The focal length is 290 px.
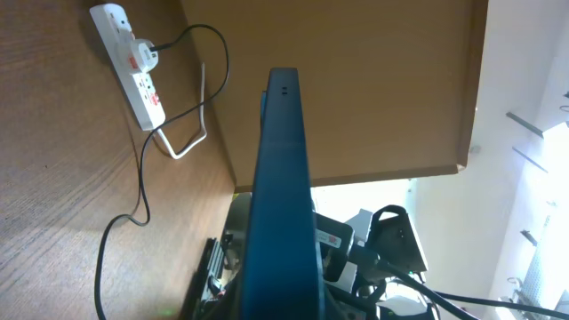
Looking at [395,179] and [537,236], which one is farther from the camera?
[537,236]

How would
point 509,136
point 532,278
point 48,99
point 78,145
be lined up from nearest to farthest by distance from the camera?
point 48,99 < point 78,145 < point 509,136 < point 532,278

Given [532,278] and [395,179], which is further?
[532,278]

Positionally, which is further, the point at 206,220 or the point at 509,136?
the point at 509,136

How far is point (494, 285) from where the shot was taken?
3.439m

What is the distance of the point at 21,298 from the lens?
282mm

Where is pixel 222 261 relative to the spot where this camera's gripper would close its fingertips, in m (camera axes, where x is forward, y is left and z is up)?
(0.678, 0.166, -0.238)

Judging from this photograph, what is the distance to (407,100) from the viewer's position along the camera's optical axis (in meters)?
0.865

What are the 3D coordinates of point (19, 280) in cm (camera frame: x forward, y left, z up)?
(28.2, 26.2, -11.8)

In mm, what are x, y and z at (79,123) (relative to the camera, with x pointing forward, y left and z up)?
(382, 274, 50)

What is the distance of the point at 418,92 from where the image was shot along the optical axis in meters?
0.852

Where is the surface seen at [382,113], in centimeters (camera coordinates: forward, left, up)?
(89.3, -30.3, 14.7)

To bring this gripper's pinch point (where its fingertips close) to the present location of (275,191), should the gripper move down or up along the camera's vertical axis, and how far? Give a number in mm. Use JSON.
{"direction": "up", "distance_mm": 25}

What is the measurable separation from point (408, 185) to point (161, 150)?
113.92 inches

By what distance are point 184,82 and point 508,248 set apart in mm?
3806

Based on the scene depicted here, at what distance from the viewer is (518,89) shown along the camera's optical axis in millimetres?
2480

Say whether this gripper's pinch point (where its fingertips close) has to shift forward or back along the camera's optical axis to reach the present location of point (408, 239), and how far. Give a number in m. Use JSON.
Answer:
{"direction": "forward", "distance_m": 0.173}

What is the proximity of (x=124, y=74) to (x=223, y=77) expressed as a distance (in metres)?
0.434

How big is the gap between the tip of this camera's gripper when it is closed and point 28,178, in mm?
343

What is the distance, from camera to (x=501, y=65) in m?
2.414

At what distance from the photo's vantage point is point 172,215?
0.586 meters

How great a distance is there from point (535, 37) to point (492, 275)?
8.733 ft

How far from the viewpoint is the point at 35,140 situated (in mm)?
317

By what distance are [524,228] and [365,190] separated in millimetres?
1632

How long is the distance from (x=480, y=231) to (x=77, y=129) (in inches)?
149.29

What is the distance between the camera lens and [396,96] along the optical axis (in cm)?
86.3

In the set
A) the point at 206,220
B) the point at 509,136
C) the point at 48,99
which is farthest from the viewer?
the point at 509,136
